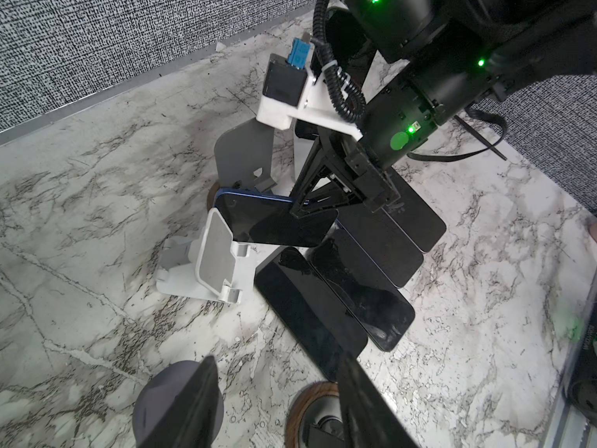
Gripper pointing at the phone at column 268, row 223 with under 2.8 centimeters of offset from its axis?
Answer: no
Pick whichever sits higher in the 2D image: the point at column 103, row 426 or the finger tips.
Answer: the finger tips
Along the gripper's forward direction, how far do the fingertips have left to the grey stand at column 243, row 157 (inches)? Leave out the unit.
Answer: 8.1
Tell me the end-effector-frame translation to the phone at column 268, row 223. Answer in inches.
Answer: 0.3 to the left, 2.1 down, 8.3 forward
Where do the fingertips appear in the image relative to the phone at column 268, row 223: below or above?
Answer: below
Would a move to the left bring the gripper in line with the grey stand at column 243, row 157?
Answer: yes
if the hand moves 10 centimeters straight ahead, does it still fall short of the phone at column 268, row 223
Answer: yes
